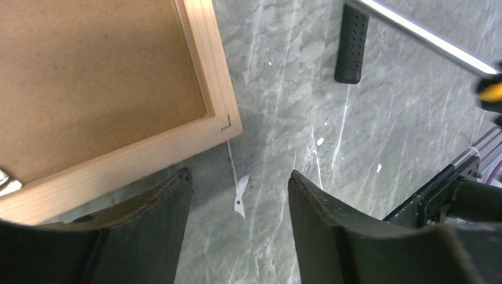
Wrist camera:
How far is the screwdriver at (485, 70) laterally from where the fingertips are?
Right 9 cm
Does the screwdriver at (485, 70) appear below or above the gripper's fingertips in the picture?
Above
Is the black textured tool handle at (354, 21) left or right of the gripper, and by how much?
Right 9 cm
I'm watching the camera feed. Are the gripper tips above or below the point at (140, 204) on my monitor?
Above
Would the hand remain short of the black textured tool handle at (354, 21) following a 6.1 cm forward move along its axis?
Yes
